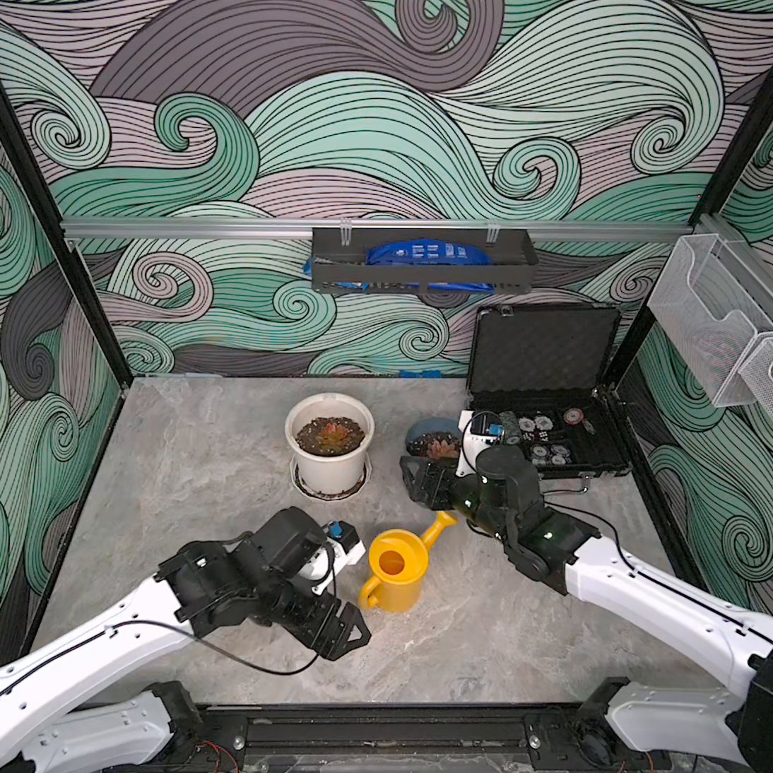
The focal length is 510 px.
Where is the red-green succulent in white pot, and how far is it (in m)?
(324, 436), 0.979 m
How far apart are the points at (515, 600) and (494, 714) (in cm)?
18.6
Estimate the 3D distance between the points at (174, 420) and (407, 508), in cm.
55.4
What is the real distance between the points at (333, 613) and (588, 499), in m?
0.652
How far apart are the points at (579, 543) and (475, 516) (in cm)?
13.4
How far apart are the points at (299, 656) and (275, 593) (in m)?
0.322
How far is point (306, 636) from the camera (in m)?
0.602
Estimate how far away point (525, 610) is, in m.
0.881
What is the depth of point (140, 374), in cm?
126.0
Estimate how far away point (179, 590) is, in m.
0.485
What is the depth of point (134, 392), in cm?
120.4
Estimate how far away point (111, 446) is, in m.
1.108
